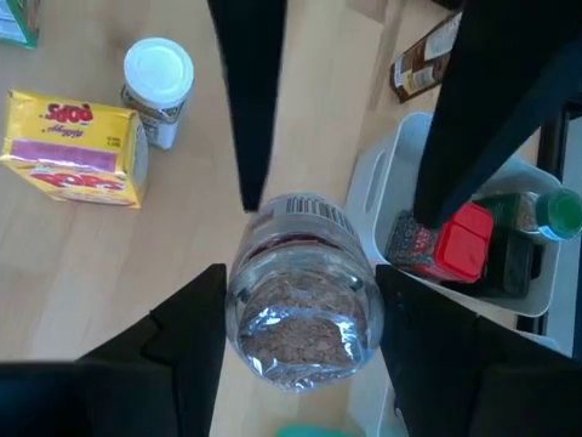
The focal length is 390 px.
Point (x=515, y=44) is at a depth of 10.0cm.
Going straight from the barcode label at (x=307, y=206) to point (x=551, y=108) covers 6.7cm.
Of point (x=518, y=287) and the barcode label at (x=307, y=206), the camera is farther from point (x=518, y=287).
The estimated depth of point (x=157, y=353) from the camera is 6.0cm.
The depth of point (x=444, y=304) is 8.2cm.
Of point (x=421, y=386) and point (x=551, y=108), the lower depth value goes to point (x=421, y=386).
Measured from the camera, point (x=274, y=412) is 35.7cm away.
